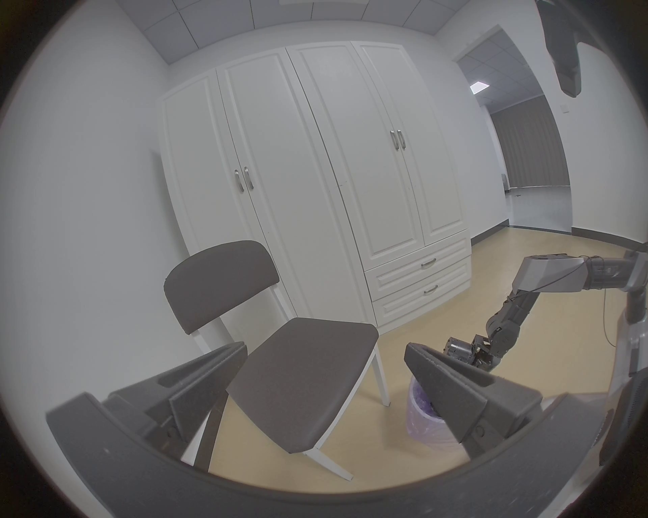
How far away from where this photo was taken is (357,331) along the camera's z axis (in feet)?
1.581

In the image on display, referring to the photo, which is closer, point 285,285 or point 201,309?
point 201,309

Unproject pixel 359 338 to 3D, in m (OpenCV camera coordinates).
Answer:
(0.098, 0.217, 0.453)

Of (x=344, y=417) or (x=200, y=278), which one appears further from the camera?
(x=344, y=417)

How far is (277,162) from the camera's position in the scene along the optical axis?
0.715 metres

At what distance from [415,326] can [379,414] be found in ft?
1.877

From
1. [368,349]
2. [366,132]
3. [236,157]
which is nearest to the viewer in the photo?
[368,349]

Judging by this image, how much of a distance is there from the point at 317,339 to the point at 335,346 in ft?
0.251

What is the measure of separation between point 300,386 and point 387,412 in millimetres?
489

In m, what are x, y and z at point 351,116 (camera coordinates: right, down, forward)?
(0.139, -0.715, 0.710)

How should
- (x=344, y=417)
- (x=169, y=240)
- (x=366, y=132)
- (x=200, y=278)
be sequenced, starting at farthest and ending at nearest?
(x=169, y=240)
(x=366, y=132)
(x=344, y=417)
(x=200, y=278)

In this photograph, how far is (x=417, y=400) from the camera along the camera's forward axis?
0.380 meters

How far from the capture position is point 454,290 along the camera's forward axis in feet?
3.351

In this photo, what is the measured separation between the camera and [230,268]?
53.2 centimetres

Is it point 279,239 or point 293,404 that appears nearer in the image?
point 293,404

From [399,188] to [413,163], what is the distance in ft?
0.578

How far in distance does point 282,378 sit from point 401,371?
24.57 inches

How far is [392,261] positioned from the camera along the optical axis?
0.893 metres

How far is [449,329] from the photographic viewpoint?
0.815 metres

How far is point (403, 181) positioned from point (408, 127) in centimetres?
32.8

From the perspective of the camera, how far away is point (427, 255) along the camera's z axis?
920mm

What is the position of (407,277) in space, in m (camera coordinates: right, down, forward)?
(0.471, 0.096, 0.929)

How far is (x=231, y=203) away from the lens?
0.719 m
